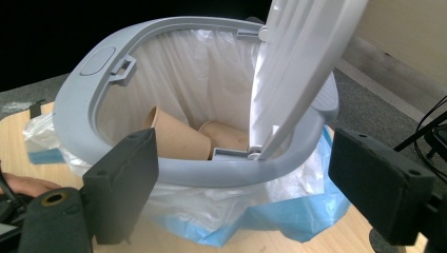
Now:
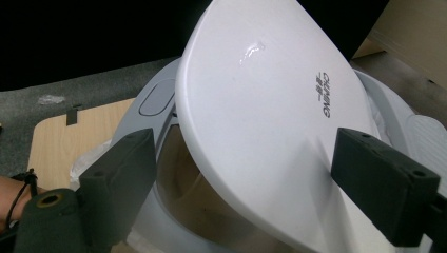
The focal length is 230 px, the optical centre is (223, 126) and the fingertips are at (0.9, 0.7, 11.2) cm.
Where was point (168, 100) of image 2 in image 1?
[106, 60]
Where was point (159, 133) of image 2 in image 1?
[95, 88]
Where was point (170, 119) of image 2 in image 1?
[108, 77]
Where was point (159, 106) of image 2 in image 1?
[98, 66]
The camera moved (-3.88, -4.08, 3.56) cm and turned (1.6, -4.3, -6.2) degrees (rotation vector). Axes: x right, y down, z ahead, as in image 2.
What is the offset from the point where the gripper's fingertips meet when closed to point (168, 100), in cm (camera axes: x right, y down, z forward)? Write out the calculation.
Same point in image 1: (106, 60)
Lens distortion: small
Without the rotation = (106, 60) rotated by (-1.6, 4.3, 6.2) degrees = (135, 58)
Disparity in y = 58 - 100 = -42 px
Pixels from centre = 58 - 126 = -68 px
Depth = (focal length * move down - pixels from centre * move ahead) / disparity = (230 * (-4.08) - (-68) * 3.56) / (-42) = (-938.4 - (-242.08)) / (-42) = -696.32 / (-42) = 16.6 cm
Right of the camera = (x - centre x) * depth / focal length = (168 - 223) * 16.6 / 230 = -4.0 cm
Down from the camera = (y - centre y) * depth / focal length = (100 - 126) * 16.6 / 230 = -1.9 cm
From the fingertips = (right, down, depth) - fingertips = (-4.0, -1.9, 16.6) - (0.9, 0.7, 11.2) = (-4.9, -2.6, 5.4) cm
Between the fingers? no
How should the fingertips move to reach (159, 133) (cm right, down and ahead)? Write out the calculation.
Same point in image 1: (95, 88)
Lens distortion: small
Without the rotation = (95, 88) rotated by (-1.6, 4.3, 6.2) degrees = (121, 84)
Disparity in y = 84 - 133 = -49 px
Pixels from centre = 84 - 126 = -42 px
Depth = (focal length * move down - pixels from centre * move ahead) / disparity = (230 * (-4.08) - (-42) * 3.56) / (-49) = (-938.4 - (-149.52)) / (-49) = -788.88 / (-49) = 16.1 cm
Right of the camera = (x - centre x) * depth / focal length = (159 - 223) * 16.1 / 230 = -4.5 cm
Down from the camera = (y - centre y) * depth / focal length = (133 - 126) * 16.1 / 230 = 0.5 cm
From the fingertips = (right, down, depth) - fingertips = (-4.5, 0.5, 16.1) - (0.9, 0.7, 11.2) = (-5.4, -0.2, 4.9) cm
Between the fingers? no
